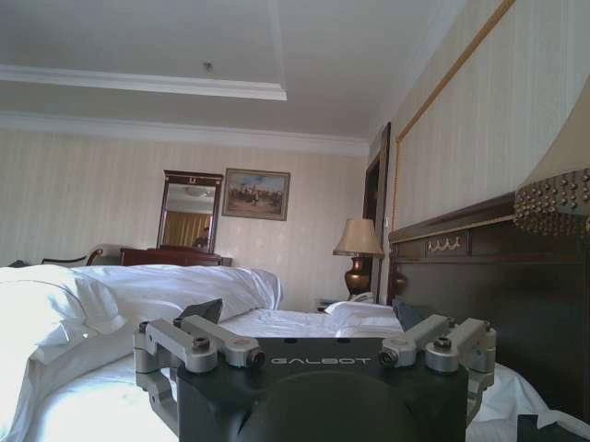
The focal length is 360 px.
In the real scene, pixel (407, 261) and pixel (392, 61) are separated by 159 cm, point to point.
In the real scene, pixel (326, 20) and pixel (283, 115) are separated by 163 cm, point to point.
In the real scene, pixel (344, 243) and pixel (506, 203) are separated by 192 cm, point to point.
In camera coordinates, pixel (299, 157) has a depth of 448 cm.
